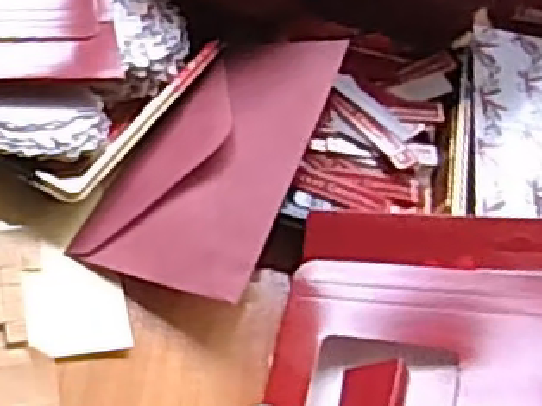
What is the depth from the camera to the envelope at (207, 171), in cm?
51.2
